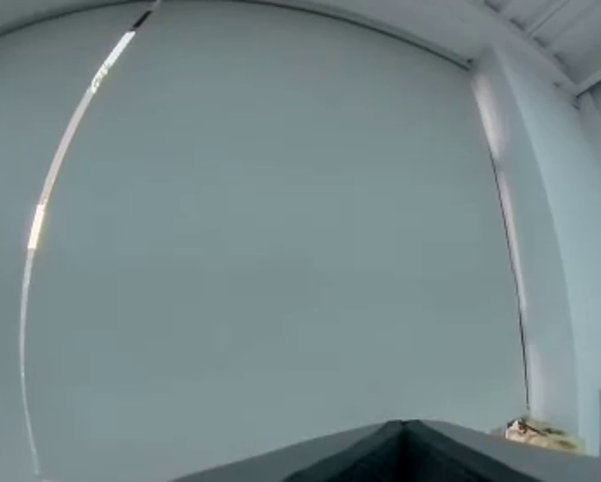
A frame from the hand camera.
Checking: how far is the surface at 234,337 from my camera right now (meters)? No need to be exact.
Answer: Looks like 0.69 m.
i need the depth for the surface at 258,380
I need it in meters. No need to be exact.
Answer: Estimated at 0.65 m.
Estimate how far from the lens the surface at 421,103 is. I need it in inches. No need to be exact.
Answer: The depth is 44 in.
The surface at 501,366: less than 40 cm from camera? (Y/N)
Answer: N
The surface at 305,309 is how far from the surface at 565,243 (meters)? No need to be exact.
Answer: 1.04 m
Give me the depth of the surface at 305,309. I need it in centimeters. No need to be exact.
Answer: Roughly 73 cm from the viewpoint.
